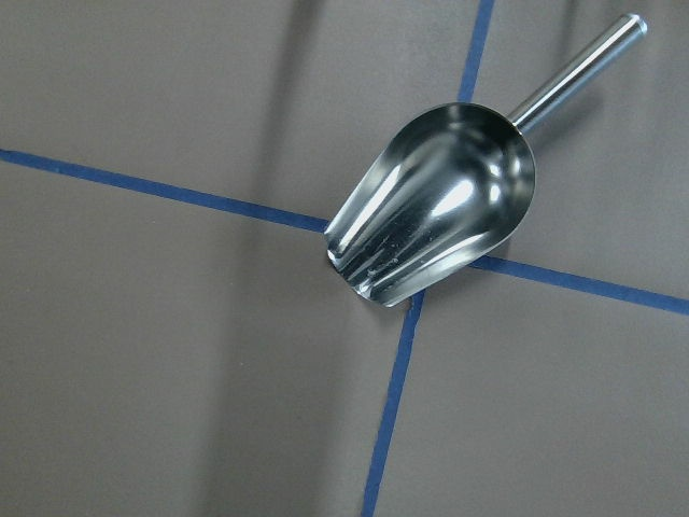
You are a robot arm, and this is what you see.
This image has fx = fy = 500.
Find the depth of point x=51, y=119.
38.2 centimetres.
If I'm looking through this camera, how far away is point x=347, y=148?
36.1 centimetres.
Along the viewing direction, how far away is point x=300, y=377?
35.8 centimetres.
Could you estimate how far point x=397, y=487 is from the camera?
34.9 centimetres.
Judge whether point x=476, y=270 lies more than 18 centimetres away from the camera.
Yes.
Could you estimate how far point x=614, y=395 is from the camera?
33.8 centimetres.
